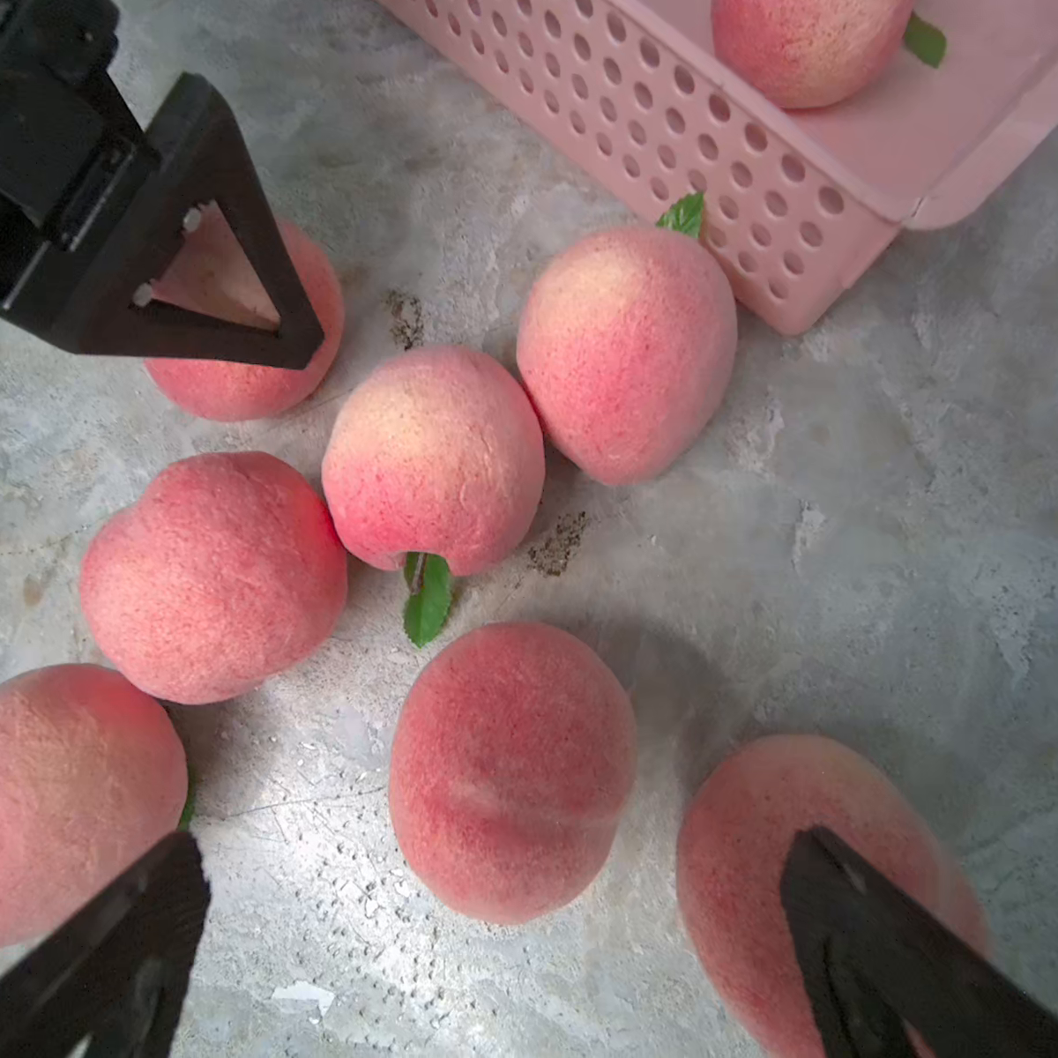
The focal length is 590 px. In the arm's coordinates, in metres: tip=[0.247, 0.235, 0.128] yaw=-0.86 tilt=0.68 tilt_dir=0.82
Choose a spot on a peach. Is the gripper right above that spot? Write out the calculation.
Peach: pixel (213, 570)
Spot straight below the gripper: (502, 787)
Error right in the picture ~ -0.084 m
Error up in the picture ~ 0.053 m
Picture right, in the arm's axes = (cos(yaw), sin(yaw)) = (cos(-0.86), sin(-0.86)) = (0.652, -0.758)
Picture up, in the arm's axes = (-sin(yaw), cos(yaw)) = (0.758, 0.652)
Move = error right * picture right + error up * picture up = -0.084 * (0.652, -0.758) + 0.053 * (0.758, 0.652) = (-0.015, 0.098) m
Target = tip + move = (0.247, 0.235) + (-0.015, 0.098) = (0.232, 0.333) m
Length of the move = sqrt((-0.015)**2 + 0.098**2) = 0.099 m
Lined up (within 0.02 m)? 0.099 >= 0.02, so no
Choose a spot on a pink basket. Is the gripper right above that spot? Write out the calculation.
Pink basket: pixel (813, 182)
Spot straight below the gripper: (502, 787)
Error right in the picture ~ 0.090 m
Error up in the picture ~ 0.158 m
Picture right, in the arm's axes = (cos(yaw), sin(yaw)) = (cos(-0.86), sin(-0.86)) = (0.652, -0.758)
Picture up, in the arm's axes = (-sin(yaw), cos(yaw)) = (0.758, 0.652)
Move = error right * picture right + error up * picture up = 0.090 * (0.652, -0.758) + 0.158 * (0.758, 0.652) = (0.178, 0.035) m
Target = tip + move = (0.247, 0.235) + (0.178, 0.035) = (0.425, 0.270) m
Length of the move = sqrt(0.178**2 + 0.035**2) = 0.181 m
Lined up (within 0.02 m)? 0.181 >= 0.02, so no
